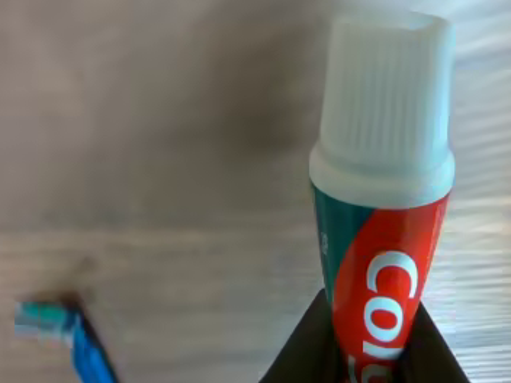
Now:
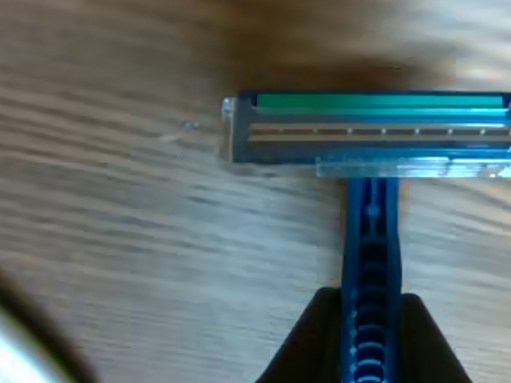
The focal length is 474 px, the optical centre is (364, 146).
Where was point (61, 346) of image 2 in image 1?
out of view
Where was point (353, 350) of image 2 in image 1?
moved
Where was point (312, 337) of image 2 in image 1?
on the gripper
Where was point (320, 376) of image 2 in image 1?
on the gripper
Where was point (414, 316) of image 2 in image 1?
on the gripper
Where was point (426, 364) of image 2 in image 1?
on the gripper
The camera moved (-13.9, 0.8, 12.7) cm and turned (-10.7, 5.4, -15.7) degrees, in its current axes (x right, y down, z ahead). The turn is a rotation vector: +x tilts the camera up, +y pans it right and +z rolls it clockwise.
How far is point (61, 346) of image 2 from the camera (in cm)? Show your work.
In image 1: out of view, so can't triangulate
Estimated depth: about 12.2 cm
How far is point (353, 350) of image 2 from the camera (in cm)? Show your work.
In image 1: it moved, so can't triangulate
Estimated depth: about 7.9 cm
